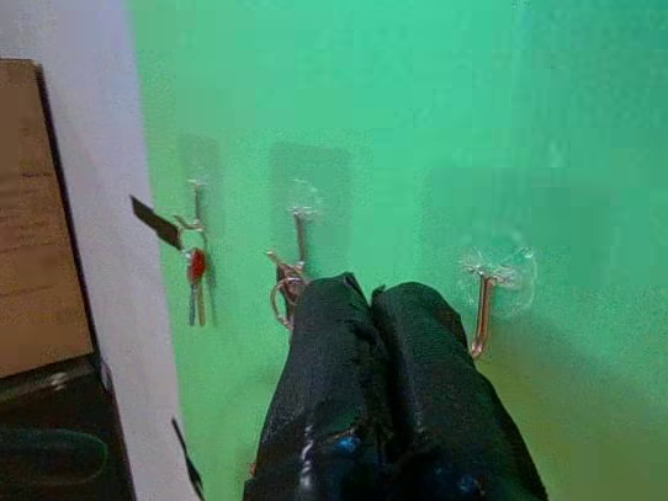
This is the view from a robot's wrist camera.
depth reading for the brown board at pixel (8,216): 25.1 inches.
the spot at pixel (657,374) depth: 3.9 inches.
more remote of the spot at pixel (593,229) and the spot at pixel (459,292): The spot at pixel (459,292).
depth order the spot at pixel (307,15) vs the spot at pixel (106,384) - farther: The spot at pixel (106,384).
